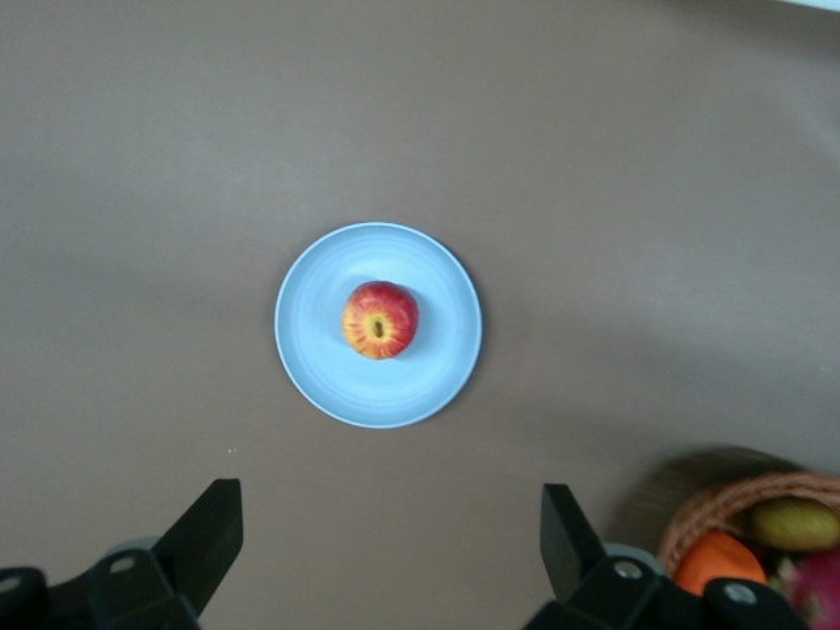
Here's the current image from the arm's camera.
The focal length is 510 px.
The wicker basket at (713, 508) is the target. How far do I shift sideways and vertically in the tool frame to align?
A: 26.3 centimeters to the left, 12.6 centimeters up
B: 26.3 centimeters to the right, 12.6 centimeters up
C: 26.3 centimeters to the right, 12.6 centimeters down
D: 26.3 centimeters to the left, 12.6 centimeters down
C
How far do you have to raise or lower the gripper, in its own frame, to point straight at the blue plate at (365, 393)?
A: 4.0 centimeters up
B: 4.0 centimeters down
B
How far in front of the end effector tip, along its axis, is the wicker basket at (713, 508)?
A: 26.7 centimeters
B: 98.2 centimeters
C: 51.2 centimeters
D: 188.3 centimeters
A
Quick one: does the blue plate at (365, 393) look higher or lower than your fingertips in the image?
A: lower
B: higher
B
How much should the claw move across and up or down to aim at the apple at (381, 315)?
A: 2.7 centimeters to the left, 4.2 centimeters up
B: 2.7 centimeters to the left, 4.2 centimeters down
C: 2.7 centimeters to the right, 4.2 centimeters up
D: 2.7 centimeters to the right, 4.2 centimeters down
A
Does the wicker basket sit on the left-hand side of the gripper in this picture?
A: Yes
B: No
B
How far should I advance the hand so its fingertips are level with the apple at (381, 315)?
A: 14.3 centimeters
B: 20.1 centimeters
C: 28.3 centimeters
C
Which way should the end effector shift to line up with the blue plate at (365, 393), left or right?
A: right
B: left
B
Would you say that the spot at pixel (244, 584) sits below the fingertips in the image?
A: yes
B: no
A
